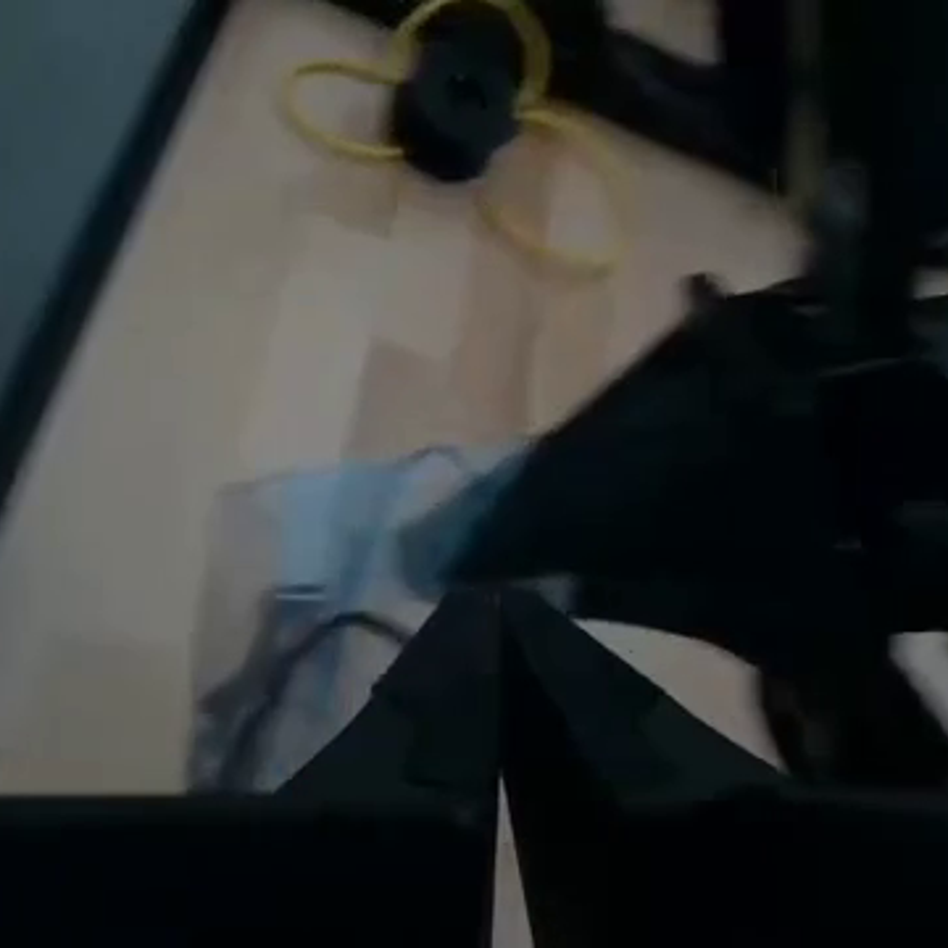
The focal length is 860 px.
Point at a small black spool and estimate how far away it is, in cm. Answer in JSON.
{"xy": [454, 122], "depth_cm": 44.3}
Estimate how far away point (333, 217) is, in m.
0.43
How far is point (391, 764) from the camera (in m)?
0.06
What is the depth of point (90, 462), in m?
0.34
